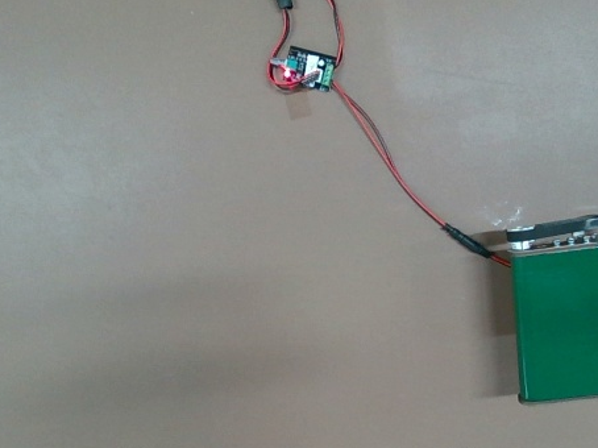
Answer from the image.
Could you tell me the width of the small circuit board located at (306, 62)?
3.4 centimeters
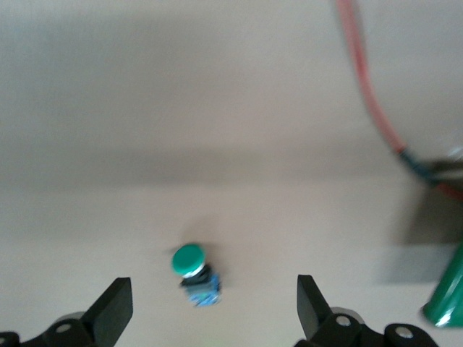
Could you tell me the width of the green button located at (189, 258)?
3.8 centimeters
